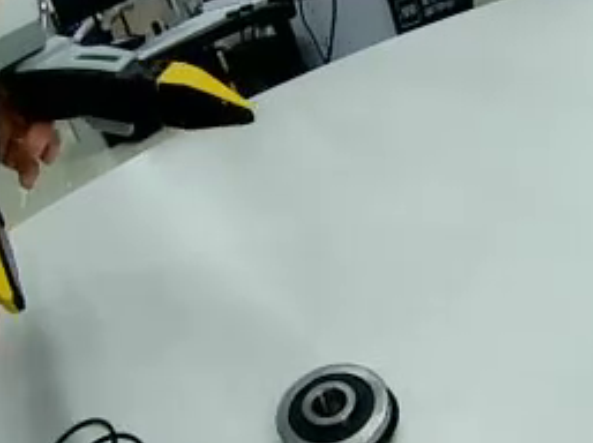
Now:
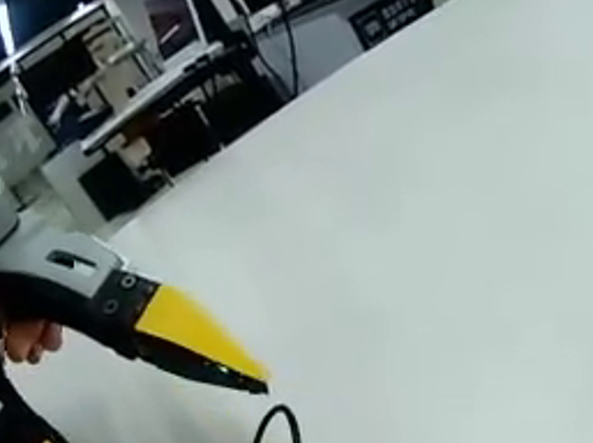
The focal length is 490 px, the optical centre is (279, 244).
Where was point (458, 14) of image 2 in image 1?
[498, 16]
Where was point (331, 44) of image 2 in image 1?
[366, 19]
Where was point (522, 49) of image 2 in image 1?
[555, 63]
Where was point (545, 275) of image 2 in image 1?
[542, 263]
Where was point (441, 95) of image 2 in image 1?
[471, 88]
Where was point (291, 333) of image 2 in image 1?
[303, 271]
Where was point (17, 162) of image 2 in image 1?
hidden
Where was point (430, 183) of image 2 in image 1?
[449, 164]
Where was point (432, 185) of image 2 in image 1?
[451, 166]
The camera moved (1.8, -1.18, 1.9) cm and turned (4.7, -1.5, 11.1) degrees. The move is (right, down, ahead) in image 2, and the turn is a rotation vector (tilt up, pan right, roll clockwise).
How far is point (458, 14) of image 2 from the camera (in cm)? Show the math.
Match in image 1: (498, 16)
Lens distortion: too large to triangulate
Estimated depth ≈ 64.5 cm
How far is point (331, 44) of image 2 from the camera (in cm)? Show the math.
Match in image 1: (366, 19)
Lens distortion: too large to triangulate
Estimated depth ≈ 206.4 cm
